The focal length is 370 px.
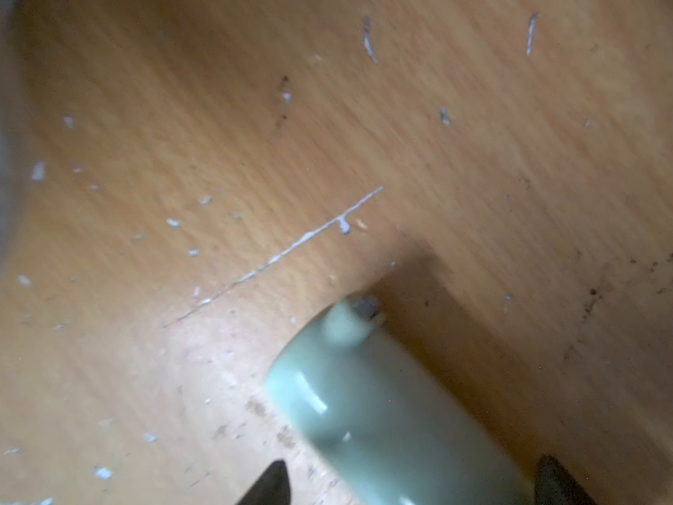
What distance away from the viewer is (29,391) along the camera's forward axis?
0.524 ft

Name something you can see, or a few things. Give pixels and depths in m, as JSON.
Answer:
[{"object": "mint flashlight", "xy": [383, 426], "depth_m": 0.092}]

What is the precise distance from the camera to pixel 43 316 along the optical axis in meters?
0.156

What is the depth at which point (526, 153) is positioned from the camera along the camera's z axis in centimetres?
10.8

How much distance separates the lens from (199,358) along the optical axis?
0.140 m

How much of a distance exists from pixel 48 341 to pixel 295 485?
10.4 centimetres

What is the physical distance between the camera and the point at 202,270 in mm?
138

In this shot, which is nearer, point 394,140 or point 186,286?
point 394,140

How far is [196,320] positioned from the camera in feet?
0.458

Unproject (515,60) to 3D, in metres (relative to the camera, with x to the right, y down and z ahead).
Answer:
(0.054, -0.054, 0.107)

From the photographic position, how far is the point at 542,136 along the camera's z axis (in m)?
0.106

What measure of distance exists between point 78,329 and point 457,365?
13.7 cm

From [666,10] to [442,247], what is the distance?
90mm

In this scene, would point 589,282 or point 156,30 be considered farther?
point 156,30

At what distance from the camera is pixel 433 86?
0.114 metres

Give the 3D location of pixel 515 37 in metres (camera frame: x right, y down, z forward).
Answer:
(0.054, -0.060, 0.107)

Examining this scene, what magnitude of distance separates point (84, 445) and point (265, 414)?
0.073 meters

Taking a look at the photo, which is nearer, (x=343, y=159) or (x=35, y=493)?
(x=343, y=159)
